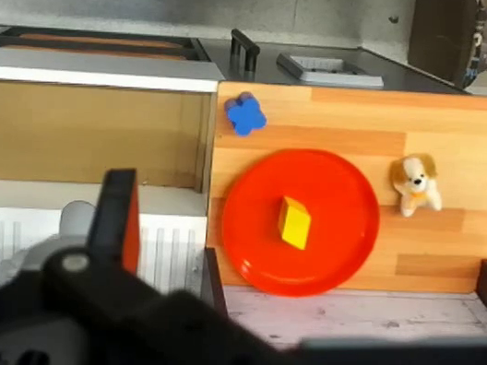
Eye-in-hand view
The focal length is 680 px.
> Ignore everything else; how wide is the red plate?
17.8 centimetres
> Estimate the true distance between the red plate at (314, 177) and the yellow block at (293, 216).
5.7 centimetres
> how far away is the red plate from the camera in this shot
76.7 centimetres
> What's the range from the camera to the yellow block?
73.5 centimetres
